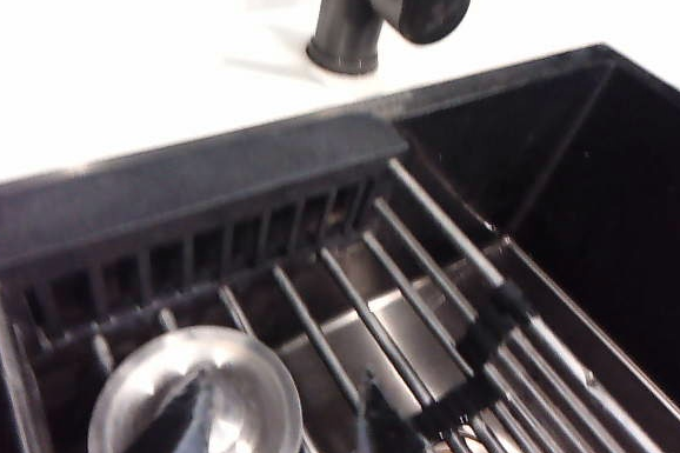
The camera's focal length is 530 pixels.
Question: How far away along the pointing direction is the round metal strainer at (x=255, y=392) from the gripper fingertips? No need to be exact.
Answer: About 0.10 metres.

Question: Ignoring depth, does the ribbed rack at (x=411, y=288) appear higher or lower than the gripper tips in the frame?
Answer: Higher.

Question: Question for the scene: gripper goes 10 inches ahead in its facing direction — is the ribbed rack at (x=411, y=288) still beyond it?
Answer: No.

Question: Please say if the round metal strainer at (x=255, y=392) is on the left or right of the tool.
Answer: Left.

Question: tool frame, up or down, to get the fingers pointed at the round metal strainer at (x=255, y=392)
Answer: Down.

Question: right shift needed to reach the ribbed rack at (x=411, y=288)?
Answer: Yes.

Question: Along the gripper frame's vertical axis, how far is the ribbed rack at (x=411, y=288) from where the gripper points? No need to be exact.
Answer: Down by 0.13 metres.

